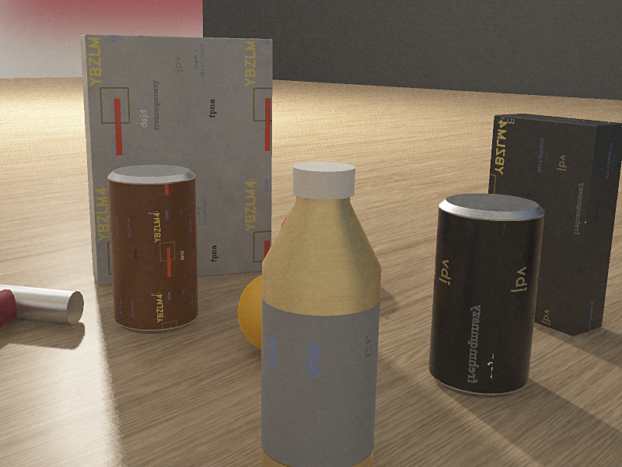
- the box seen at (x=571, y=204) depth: 0.563 metres
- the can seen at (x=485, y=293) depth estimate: 0.451 metres
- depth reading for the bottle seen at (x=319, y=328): 0.340 metres
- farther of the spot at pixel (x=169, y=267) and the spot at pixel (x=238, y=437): the spot at pixel (x=169, y=267)
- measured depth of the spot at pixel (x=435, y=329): 0.483 metres
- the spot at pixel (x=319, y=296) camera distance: 0.336 metres
